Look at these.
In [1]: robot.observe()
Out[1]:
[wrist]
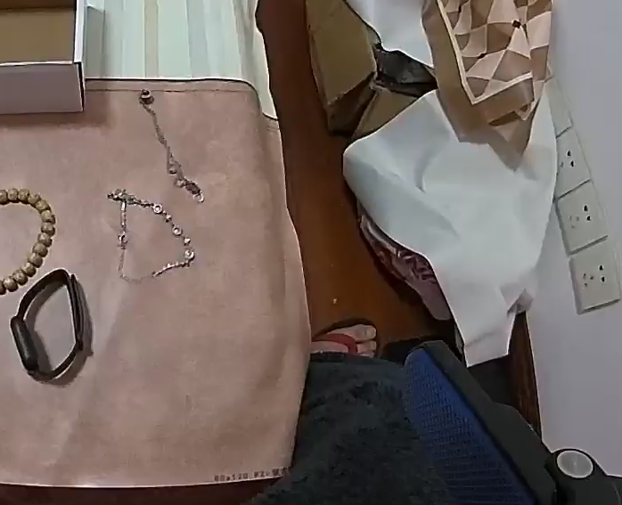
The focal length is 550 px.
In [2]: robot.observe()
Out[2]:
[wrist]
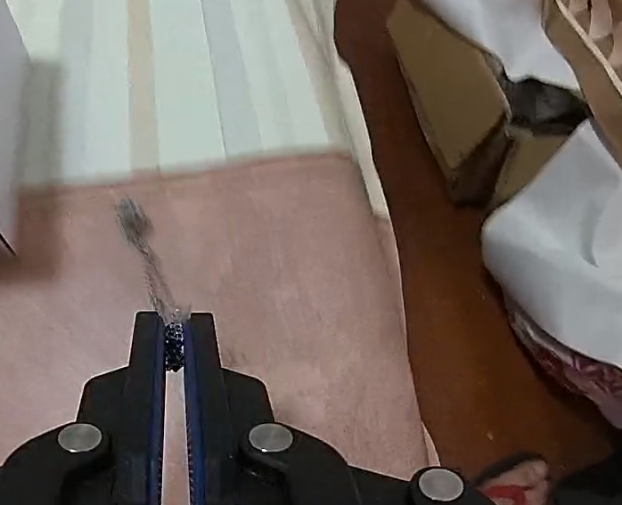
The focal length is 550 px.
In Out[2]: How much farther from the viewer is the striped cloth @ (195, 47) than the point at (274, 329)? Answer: The striped cloth @ (195, 47) is 57 millimetres farther back.
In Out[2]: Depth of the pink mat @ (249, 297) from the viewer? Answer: The pink mat @ (249, 297) sits about 199 millimetres away.
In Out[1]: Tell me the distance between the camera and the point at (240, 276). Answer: 414 millimetres, roughly.
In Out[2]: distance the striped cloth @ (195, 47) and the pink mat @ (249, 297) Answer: Looks like 132 millimetres.
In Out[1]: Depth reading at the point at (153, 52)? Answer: 444 millimetres, roughly.
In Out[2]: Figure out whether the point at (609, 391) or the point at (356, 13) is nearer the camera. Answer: The closer one is the point at (609, 391).
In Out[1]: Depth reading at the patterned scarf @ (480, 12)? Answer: The camera is 783 millimetres from the patterned scarf @ (480, 12).
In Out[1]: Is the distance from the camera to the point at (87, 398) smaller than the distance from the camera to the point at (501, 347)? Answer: yes
